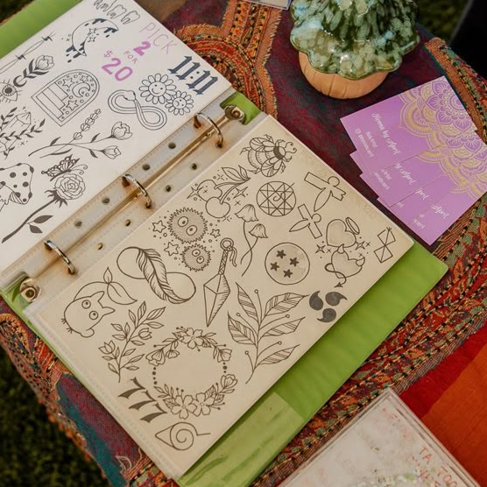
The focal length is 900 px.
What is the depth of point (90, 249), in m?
0.677
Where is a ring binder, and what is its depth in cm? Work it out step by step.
Position in the image: (142, 188)
Endpoints: (20, 292), (238, 107)
Size in pixels = sqrt((238 - 20)**2 + (292 - 107)**2) = 286 px
Actual size ~ 22.5 cm
Depth = focal length * actual size / size in pixels = 900 * 22.5 / 286 = 70.8 cm
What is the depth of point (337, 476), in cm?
63.2
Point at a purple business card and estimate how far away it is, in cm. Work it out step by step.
Position in the image: (409, 124)
Endpoints: (353, 142), (464, 109)
Size in pixels = sqrt((464 - 353)**2 + (142 - 109)**2) = 116 px
Actual size ~ 9.5 cm
Depth = focal length * actual size / size in pixels = 900 * 9.5 / 116 = 73.7 cm
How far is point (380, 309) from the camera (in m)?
0.679
